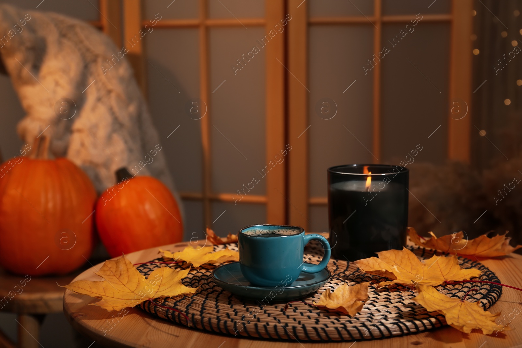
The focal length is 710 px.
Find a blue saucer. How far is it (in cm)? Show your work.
Pixel: (270, 294)
Opposite edges: (214, 280), (321, 286)
Size in pixels = √((321 − 214)² + (286 − 280)²) = 107 px
Real size ≈ 11.1 cm
Depth = focal length × real size / size in pixels = 710 × 11.1 / 107 = 73.7 cm
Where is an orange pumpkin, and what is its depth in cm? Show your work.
Pixel: (138, 215)
Opposite edges: (96, 214), (180, 215)
Size in pixels = √((180 − 96)² + (215 − 214)²) = 84 px
Real size ≈ 14.6 cm
Depth = focal length × real size / size in pixels = 710 × 14.6 / 84 = 123.4 cm
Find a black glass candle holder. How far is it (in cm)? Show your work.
Pixel: (366, 209)
Opposite edges: (356, 259), (377, 164)
Size in pixels = √((377 − 356)² + (259 − 164)²) = 97 px
Real size ≈ 11.7 cm
Depth = focal length × real size / size in pixels = 710 × 11.7 / 97 = 85.6 cm
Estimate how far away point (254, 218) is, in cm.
176.2
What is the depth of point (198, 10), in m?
1.710
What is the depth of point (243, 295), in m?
0.727
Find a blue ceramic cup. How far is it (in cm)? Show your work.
Pixel: (276, 254)
Opposite edges: (239, 254), (329, 253)
Size in pixels = √((329 − 239)² + (254 − 253)²) = 90 px
Real size ≈ 9.3 cm
Depth = focal length × real size / size in pixels = 710 × 9.3 / 90 = 73.4 cm
